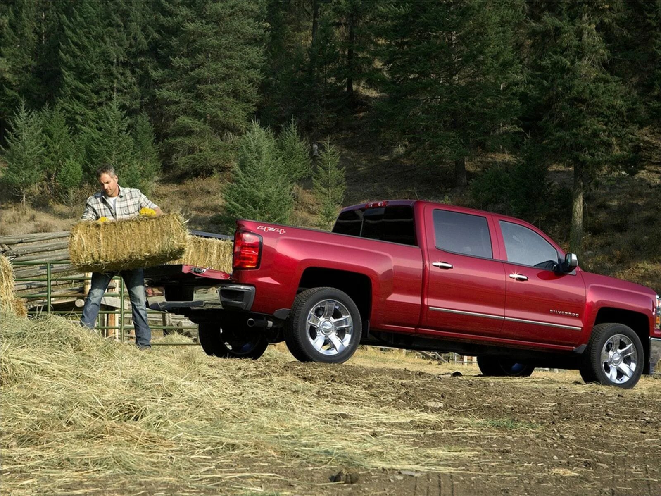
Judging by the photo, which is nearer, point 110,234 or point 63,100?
point 110,234

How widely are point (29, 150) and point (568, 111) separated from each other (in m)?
38.1

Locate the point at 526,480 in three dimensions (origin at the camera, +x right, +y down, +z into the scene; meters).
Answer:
(1.13, 1.34, 4.97)

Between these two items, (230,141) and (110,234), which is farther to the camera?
(230,141)

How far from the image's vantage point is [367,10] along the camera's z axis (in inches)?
2569

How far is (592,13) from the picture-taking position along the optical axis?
3925cm

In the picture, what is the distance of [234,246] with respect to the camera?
8477 mm

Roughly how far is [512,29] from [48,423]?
54571 mm

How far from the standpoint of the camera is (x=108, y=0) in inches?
2889

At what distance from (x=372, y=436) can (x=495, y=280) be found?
4.08 metres

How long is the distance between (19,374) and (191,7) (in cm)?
6267

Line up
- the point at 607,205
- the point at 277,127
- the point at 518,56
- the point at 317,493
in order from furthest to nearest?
the point at 277,127
the point at 518,56
the point at 607,205
the point at 317,493

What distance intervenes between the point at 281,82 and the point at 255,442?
61.4 meters

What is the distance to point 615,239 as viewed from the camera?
40938mm

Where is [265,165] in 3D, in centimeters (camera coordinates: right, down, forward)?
(-372, -471, 4912)

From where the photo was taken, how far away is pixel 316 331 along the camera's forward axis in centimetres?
879

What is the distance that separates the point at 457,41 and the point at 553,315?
4425cm

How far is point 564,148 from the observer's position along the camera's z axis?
126ft

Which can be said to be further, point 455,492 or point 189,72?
point 189,72

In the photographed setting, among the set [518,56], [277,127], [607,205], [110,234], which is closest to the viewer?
[110,234]

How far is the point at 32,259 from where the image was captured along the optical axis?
22.5 metres

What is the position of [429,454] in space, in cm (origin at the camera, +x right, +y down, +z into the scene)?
(64, 132, 552)

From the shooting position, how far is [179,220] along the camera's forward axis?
29.2ft
